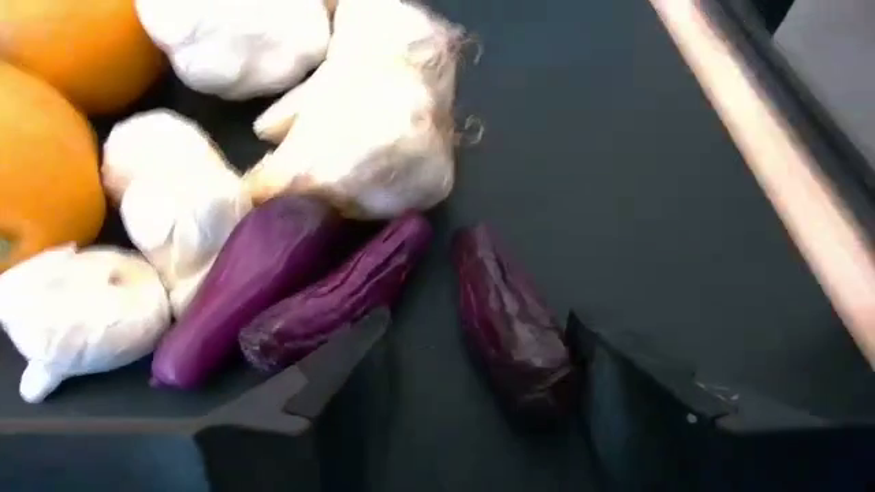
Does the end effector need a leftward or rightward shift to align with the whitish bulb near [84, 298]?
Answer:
Left.
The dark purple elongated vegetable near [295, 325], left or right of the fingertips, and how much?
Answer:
4.2 centimeters to the left.
